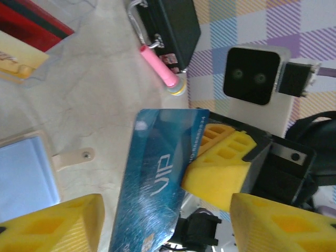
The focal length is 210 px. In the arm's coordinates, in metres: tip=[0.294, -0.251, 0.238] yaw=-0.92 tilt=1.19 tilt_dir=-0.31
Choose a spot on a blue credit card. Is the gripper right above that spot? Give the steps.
Blue credit card: pixel (158, 179)
Going straight down, the gripper lands at: (153, 203)
Error right in the picture ≈ -0.002 m
Error up in the picture ≈ 0.011 m
Picture right, in the arm's axes = (cos(yaw), sin(yaw)) = (cos(-0.92), sin(-0.92)) = (0.606, -0.796)
Picture up, in the arm's axes = (-sin(yaw), cos(yaw)) = (0.796, 0.606)
Move = error right * picture right + error up * picture up = -0.002 * (0.606, -0.796) + 0.011 * (0.796, 0.606) = (0.008, 0.008) m
Target = tip + move = (0.294, -0.251) + (0.008, 0.008) = (0.302, -0.243) m
Length of the move = sqrt(0.008^2 + 0.008^2) = 0.011 m
Lined up (within 0.02 m)? 0.011 < 0.02, so yes
